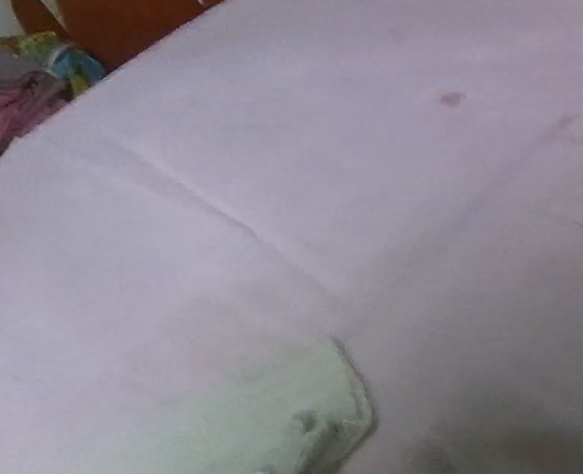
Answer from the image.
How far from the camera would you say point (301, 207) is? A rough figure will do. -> 0.26 m
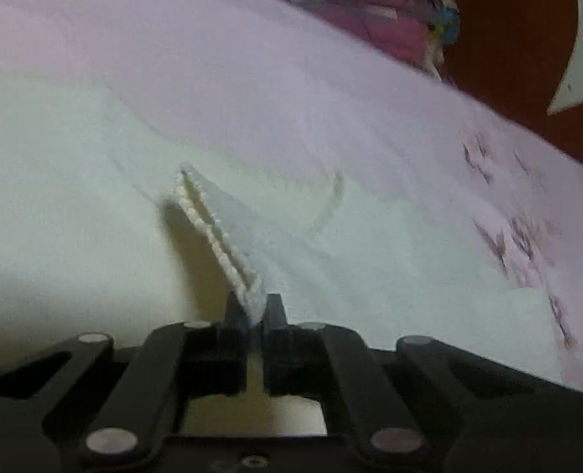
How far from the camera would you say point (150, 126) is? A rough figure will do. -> 0.23 m
